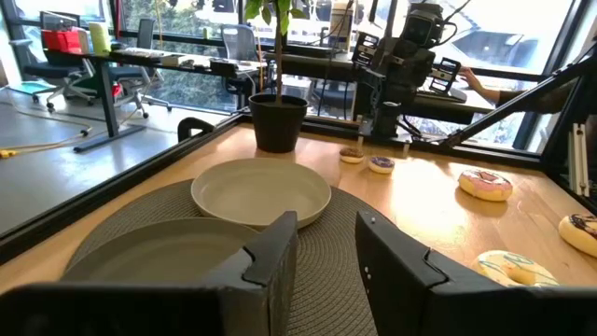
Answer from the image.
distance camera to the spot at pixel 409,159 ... 65.5 cm
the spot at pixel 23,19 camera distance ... 351.0 cm
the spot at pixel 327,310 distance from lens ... 27.3 cm
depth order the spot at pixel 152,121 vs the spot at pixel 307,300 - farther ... The spot at pixel 152,121
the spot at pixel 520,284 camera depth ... 29.9 cm
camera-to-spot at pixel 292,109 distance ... 57.2 cm
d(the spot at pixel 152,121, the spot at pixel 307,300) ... 366.1 cm
